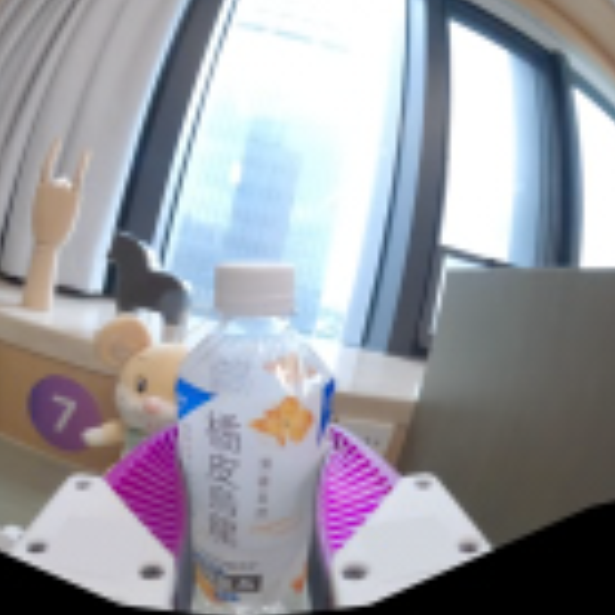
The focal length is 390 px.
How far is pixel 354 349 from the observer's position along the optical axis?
1112 millimetres

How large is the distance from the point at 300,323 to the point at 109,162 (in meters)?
0.73

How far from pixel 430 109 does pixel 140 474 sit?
51.39 inches

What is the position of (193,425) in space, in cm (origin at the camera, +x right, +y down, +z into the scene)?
(-3.2, 3.5, 10.6)

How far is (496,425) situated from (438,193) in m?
0.92

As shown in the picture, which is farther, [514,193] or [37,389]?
[514,193]

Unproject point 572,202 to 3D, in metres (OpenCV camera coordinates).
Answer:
(1.172, -0.398, 1.335)

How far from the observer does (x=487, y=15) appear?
1.20 meters

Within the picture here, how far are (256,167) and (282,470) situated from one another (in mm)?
1132

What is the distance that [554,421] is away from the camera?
11.66 inches

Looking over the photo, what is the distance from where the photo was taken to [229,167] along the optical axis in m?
1.10

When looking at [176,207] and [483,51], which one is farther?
[483,51]

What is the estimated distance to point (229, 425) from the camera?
0.336 feet

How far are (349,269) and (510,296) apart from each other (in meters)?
0.85

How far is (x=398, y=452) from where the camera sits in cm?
57.1

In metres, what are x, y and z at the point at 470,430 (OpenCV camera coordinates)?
(0.200, 0.150, 0.425)

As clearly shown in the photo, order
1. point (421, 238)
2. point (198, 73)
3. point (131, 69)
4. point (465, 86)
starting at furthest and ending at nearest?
point (465, 86) > point (421, 238) > point (198, 73) > point (131, 69)

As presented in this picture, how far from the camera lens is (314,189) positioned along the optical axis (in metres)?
1.18

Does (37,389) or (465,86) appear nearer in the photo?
(37,389)

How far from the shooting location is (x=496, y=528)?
319 millimetres

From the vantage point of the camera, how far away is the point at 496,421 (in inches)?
15.05

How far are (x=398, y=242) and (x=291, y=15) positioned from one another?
88.1 cm

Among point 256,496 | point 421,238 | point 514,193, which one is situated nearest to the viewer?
point 256,496
